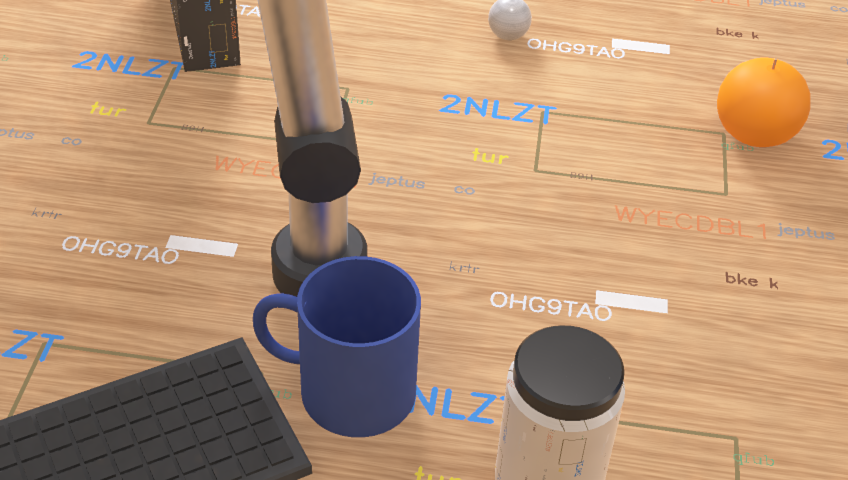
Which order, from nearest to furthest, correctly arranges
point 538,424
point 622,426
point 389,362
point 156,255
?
point 538,424
point 389,362
point 622,426
point 156,255

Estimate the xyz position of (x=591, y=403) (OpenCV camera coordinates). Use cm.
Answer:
(10.3, 10.0, 78.5)

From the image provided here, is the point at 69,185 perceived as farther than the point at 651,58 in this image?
No

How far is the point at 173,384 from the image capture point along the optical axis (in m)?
0.923

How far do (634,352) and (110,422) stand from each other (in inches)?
15.49

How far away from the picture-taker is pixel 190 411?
0.906 metres

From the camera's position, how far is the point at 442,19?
4.239 feet

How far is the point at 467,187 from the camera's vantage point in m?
1.112

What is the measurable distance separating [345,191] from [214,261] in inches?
6.52

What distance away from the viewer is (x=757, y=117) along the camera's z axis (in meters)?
1.119

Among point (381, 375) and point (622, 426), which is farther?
point (622, 426)

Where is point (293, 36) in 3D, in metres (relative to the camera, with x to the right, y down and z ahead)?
(-0.085, -0.133, 0.838)

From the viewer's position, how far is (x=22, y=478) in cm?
86.4

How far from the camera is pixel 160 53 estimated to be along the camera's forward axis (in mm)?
1233

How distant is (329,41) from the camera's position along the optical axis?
2.823ft

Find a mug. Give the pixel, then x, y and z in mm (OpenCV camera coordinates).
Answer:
(345, 371), at (-53, 89, 866)

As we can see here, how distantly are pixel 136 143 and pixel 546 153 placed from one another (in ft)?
1.199

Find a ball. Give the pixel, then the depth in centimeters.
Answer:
[509, 19], 124.0 centimeters

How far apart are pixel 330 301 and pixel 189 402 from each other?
12.3 cm
